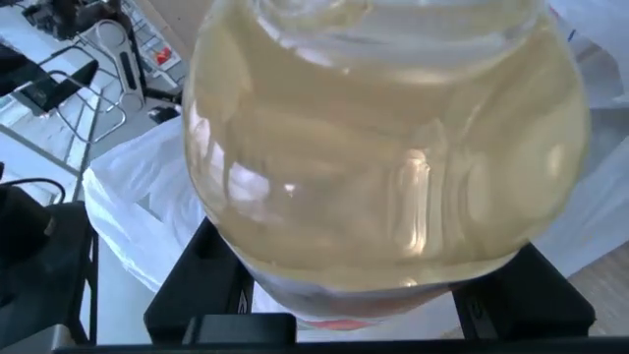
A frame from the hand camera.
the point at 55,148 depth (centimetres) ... 215
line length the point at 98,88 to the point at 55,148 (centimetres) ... 66
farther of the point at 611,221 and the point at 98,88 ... point at 98,88
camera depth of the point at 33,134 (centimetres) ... 209
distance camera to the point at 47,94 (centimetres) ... 213
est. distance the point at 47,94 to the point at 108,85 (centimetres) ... 52
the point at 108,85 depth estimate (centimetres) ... 259
